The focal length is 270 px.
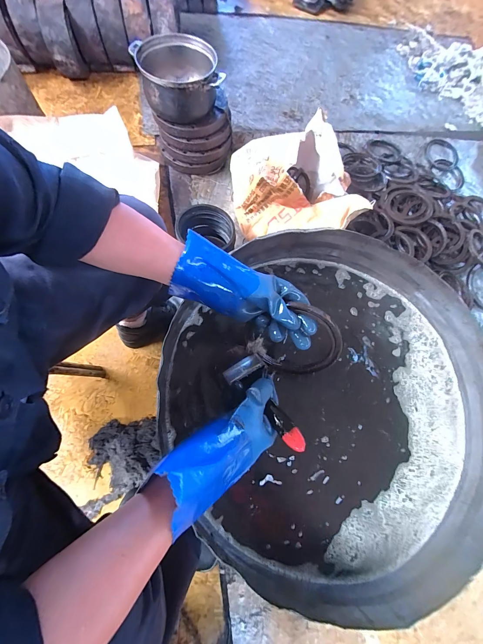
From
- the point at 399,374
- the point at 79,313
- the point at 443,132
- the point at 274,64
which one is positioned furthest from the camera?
the point at 274,64

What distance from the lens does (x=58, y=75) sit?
1022 millimetres

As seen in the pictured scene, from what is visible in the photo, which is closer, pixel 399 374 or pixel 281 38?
pixel 399 374

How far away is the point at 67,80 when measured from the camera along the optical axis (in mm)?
1023

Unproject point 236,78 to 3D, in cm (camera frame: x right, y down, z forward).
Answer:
(-2.1, -100.6, 110.6)

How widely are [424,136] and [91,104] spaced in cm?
125.9

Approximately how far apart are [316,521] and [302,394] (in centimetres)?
19.6

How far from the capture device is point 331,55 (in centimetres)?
112.6

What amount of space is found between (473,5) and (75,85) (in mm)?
1755

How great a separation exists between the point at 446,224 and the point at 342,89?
724mm

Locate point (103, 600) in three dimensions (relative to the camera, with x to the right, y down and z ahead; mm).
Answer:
(-116, 233, 224)

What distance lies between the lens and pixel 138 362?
2.502ft

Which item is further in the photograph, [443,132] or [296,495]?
[443,132]

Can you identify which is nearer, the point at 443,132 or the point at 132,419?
the point at 132,419

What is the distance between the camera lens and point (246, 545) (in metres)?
0.41

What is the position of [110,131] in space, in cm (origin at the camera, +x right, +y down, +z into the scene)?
(-39.9, -58.1, 81.7)

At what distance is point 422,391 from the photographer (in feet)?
1.65

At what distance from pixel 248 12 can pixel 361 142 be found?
0.92 meters

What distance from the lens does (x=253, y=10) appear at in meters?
1.24

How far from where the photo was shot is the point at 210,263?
34.8cm

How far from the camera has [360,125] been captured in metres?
1.05

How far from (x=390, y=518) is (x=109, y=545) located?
42.6 centimetres

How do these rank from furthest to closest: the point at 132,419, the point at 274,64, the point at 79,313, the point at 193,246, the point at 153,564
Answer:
the point at 274,64 → the point at 132,419 → the point at 79,313 → the point at 193,246 → the point at 153,564
